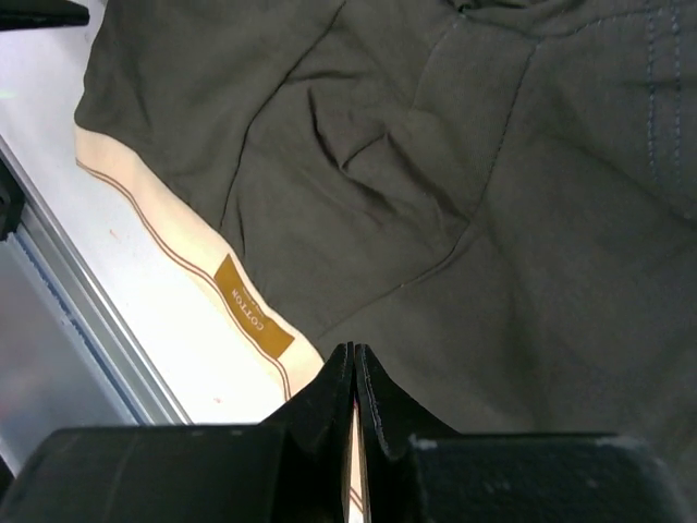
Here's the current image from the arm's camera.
- the mustard tag at 253,311 depth from viewpoint: 22.3 cm
- the dark olive underwear at 437,163–the mustard tag at 253,311 distance: 12.5 cm
- far object the surface at 504,313 vs the surface at 269,95: The surface at 269,95
- the dark olive underwear at 437,163 z distance from camera: 14.9 cm
